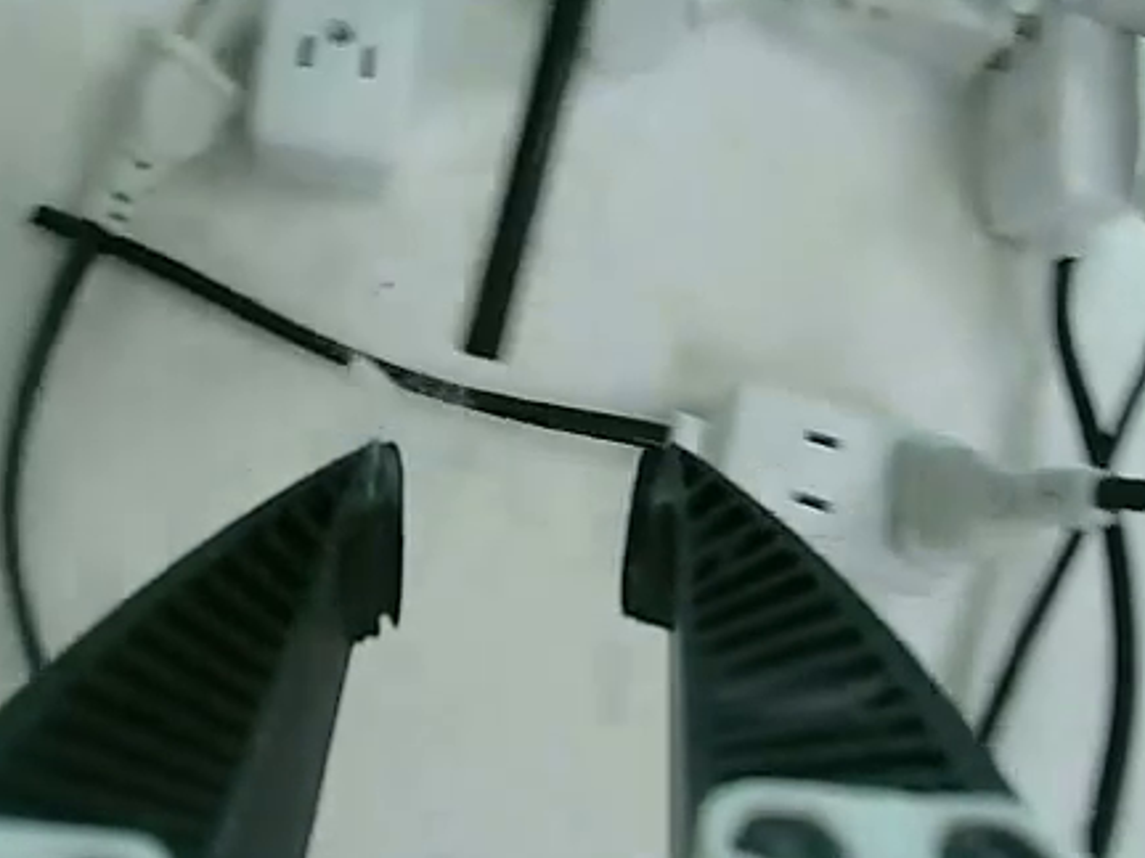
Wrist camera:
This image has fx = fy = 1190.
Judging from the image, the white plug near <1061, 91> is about 0.050 meters long.
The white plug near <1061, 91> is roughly 0.033 meters across.
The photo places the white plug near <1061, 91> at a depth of 0.239 meters.
